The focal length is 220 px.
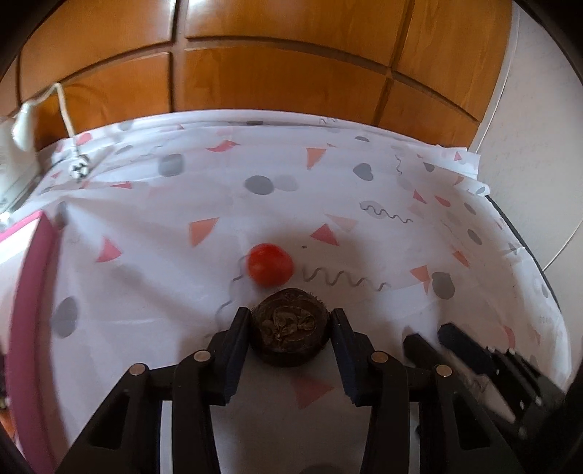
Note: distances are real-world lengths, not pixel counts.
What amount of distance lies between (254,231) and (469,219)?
34.1cm

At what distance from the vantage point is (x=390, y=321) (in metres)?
0.140

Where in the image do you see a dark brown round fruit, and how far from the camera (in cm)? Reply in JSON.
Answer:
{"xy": [290, 330], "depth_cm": 10.1}

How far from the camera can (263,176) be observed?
0.229 meters

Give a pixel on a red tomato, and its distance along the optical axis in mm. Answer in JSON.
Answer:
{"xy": [270, 264], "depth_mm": 136}

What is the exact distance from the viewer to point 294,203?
0.208 metres

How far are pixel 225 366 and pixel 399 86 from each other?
0.513 metres

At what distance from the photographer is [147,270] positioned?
131 mm

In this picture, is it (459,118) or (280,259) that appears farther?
(459,118)

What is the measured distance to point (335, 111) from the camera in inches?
13.84

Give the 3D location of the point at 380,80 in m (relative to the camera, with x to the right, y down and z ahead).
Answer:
(0.173, -0.332, 0.305)

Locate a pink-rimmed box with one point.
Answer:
[35,292]

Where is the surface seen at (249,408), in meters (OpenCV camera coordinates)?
(-0.020, 0.078, 0.093)

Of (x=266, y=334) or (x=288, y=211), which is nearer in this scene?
(x=266, y=334)

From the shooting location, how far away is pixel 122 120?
10.10 inches

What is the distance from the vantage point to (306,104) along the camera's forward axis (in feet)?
1.093

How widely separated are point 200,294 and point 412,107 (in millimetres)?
520

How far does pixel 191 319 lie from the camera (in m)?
0.119

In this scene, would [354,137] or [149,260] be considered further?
[354,137]
